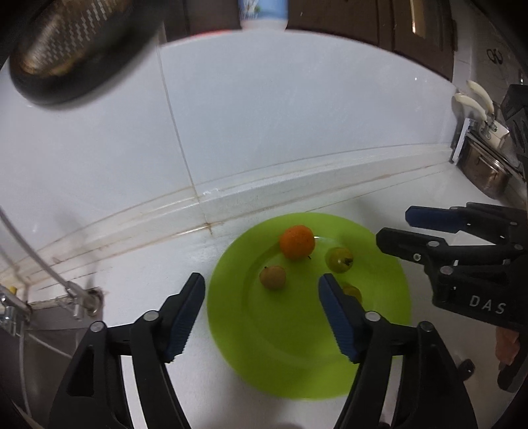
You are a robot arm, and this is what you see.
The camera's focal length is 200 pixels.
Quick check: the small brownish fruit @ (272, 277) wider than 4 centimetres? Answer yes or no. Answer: No
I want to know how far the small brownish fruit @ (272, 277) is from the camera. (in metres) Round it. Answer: 0.20 metres
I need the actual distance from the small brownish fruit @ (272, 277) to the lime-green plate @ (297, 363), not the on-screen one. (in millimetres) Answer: 89 millimetres
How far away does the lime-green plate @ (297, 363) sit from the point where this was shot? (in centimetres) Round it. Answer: 15 centimetres
